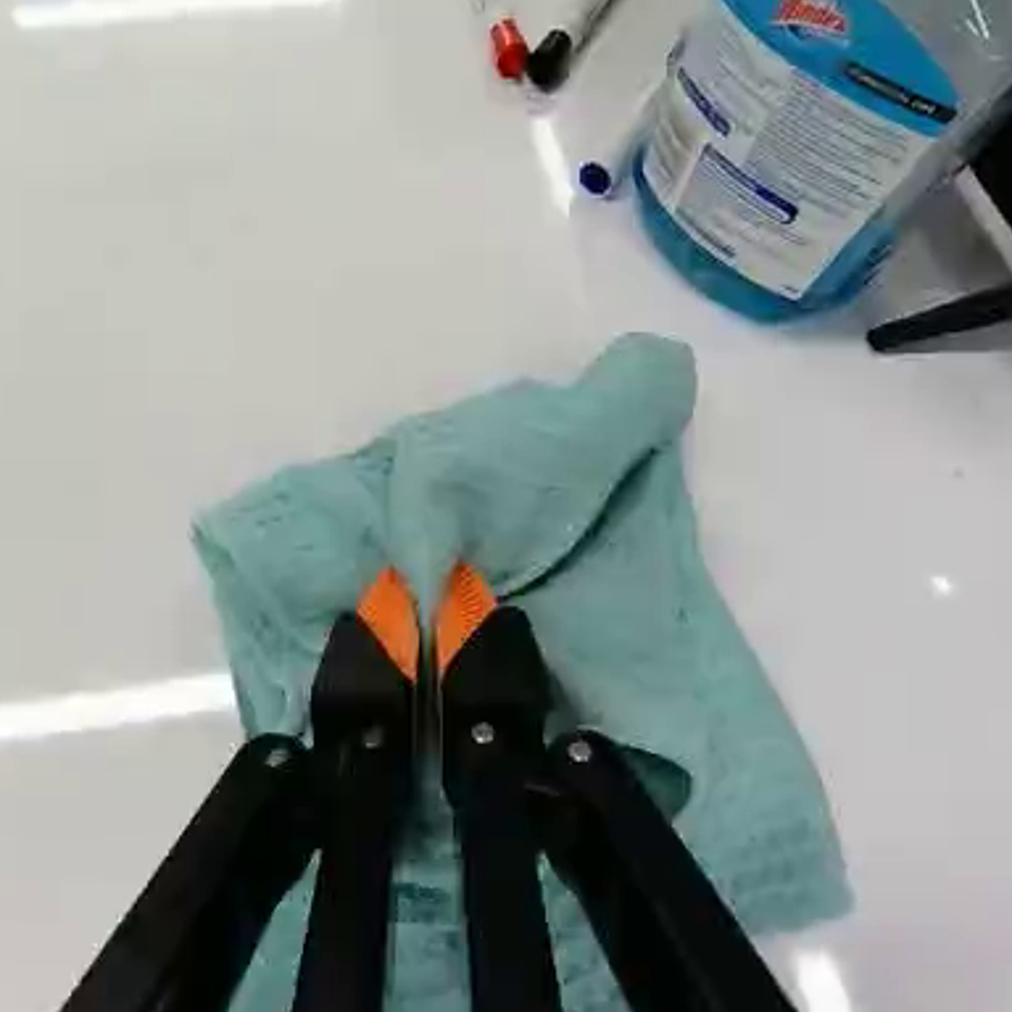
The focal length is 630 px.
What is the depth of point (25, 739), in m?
0.201
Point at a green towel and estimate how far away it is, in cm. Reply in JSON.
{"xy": [546, 486], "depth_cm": 21.4}
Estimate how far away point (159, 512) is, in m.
0.236
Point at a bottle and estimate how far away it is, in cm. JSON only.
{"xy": [863, 35], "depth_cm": 17.7}
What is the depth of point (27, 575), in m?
0.224
